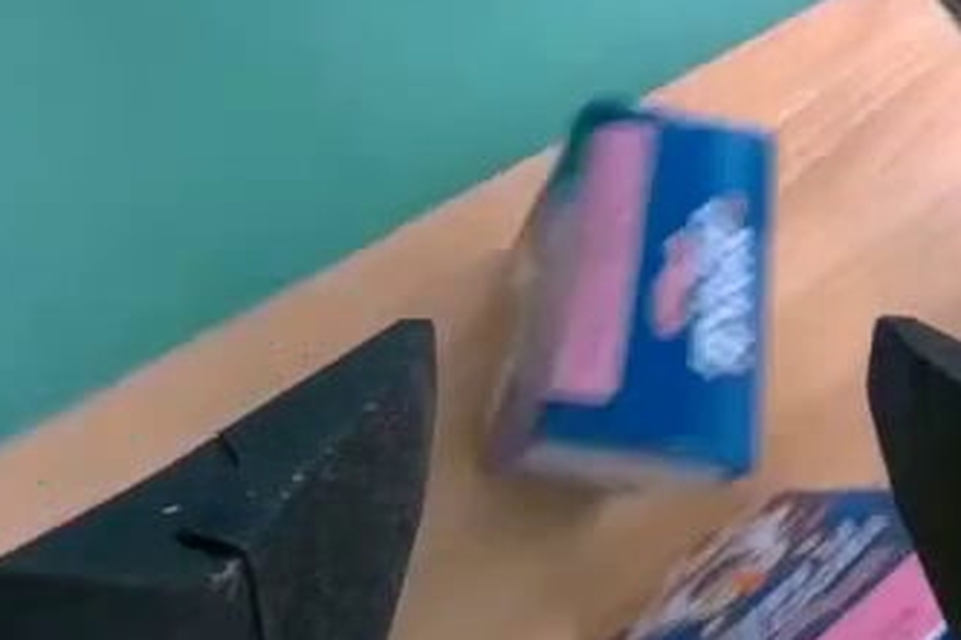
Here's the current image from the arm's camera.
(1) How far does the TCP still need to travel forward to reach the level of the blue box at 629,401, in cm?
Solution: 5.5 cm from the fingertips.
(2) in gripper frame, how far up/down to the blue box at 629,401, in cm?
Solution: You'd move 3.9 cm down.
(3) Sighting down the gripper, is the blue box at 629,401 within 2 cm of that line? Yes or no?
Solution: no
